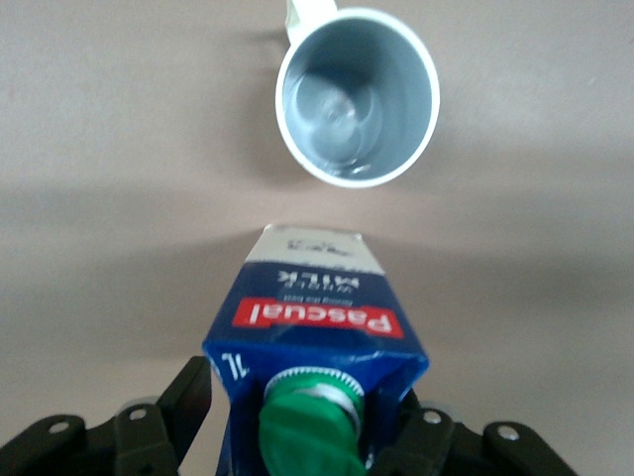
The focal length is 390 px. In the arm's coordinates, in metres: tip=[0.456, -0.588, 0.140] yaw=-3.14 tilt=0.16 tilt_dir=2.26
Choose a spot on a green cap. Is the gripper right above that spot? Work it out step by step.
Green cap: at (311, 416)
Spot straight below the gripper: (288, 283)
Offset right in the image ≈ 0.003 m
Offset up in the image ≈ 0.022 m, after correcting for the viewing angle (in raw pixels, the point is below the landing spot)
Image right, in the arm's axes = (cos(yaw), sin(yaw)) = (cos(-3.14), sin(-3.14)) = (-1.000, -0.002)
Image up, in the arm's axes = (-sin(yaw), cos(yaw)) = (0.002, -1.000)
Move = offset right · image right + offset up · image up = 0.003 · (-1.000, -0.002) + 0.022 · (0.002, -1.000) = (-0.003, -0.022) m
Goal = tip + move = (0.456, -0.588) + (-0.003, -0.022) = (0.453, -0.610) m
Distance to move = √((-0.003)² + (-0.022)²) = 0.022 m
Lined up (within 0.02 m)? 0.022 ≥ 0.02, so no
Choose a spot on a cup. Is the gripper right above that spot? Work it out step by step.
Cup: at (358, 96)
Spot straight below the gripper: (288, 283)
Offset right in the image ≈ 0.053 m
Offset up in the image ≈ 0.139 m
Image right, in the arm's axes = (cos(yaw), sin(yaw)) = (cos(-3.14), sin(-3.14)) = (-1.000, -0.002)
Image up, in the arm's axes = (-sin(yaw), cos(yaw)) = (0.002, -1.000)
Move = offset right · image right + offset up · image up = 0.053 · (-1.000, -0.002) + 0.139 · (0.002, -1.000) = (-0.053, -0.139) m
Goal = tip + move = (0.456, -0.588) + (-0.053, -0.139) = (0.403, -0.727) m
Distance to move = √((-0.053)² + (-0.139)²) = 0.149 m
Lined up (within 0.02 m)? 0.149 ≥ 0.02, so no
